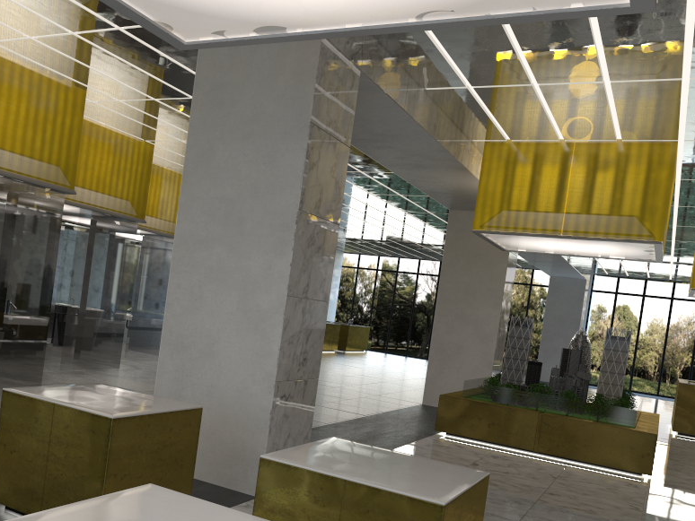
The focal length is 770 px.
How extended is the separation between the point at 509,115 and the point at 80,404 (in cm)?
1011

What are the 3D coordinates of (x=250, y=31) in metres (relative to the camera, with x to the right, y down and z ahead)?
(-0.67, -1.62, 5.55)

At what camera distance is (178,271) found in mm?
9473

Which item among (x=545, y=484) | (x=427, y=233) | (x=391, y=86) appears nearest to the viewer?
(x=391, y=86)

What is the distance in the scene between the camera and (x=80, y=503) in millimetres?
3544

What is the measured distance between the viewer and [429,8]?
504 centimetres

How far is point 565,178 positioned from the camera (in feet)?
52.5

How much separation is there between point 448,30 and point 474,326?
501 inches

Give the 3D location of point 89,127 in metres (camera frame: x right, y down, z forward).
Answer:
(-5.76, -3.11, 16.97)

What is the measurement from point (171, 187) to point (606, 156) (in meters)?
12.3

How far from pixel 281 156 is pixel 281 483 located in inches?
182

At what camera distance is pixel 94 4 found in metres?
9.89

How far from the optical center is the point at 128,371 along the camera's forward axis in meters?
18.7

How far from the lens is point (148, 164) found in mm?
19370

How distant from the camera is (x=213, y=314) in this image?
30.4ft

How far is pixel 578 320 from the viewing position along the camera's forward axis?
43.1m

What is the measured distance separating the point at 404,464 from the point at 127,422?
2238 millimetres

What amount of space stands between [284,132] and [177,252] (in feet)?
6.40

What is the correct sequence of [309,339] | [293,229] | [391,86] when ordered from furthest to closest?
[391,86] > [309,339] > [293,229]

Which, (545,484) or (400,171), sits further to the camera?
(400,171)

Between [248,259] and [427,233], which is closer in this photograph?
[248,259]

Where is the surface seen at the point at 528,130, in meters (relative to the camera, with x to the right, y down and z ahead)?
(3.06, -2.29, 15.38)

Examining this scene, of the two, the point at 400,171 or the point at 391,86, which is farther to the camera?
the point at 400,171
